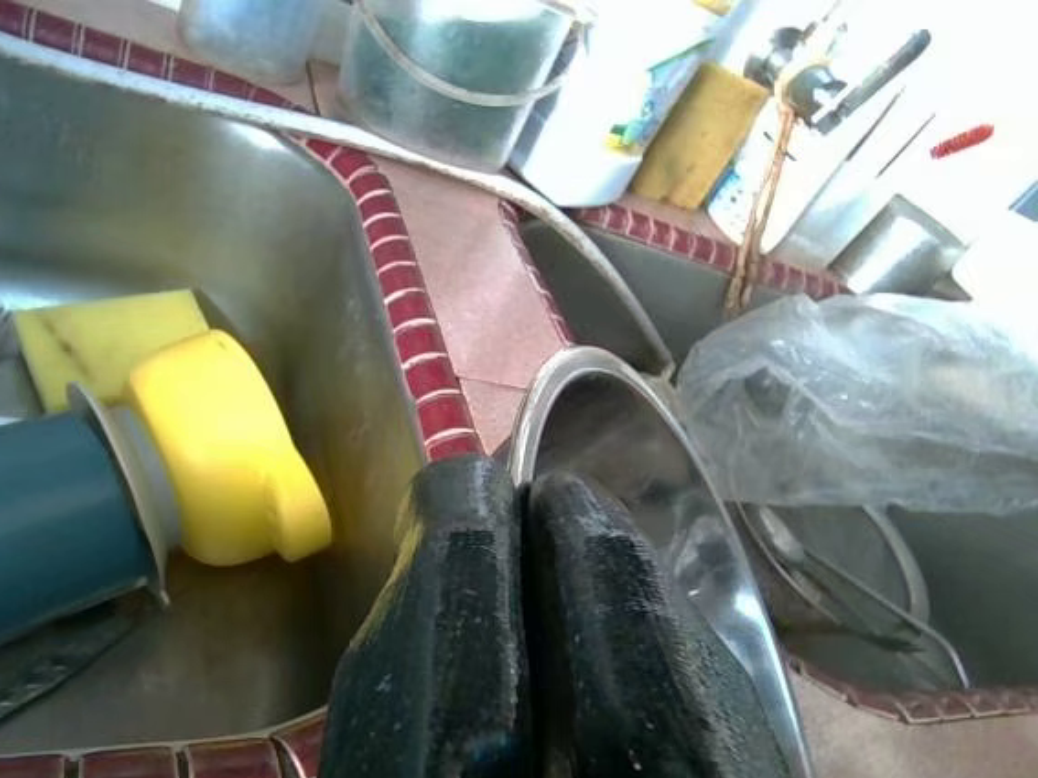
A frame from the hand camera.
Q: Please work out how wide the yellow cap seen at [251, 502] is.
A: 49mm
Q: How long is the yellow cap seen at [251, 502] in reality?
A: 97mm
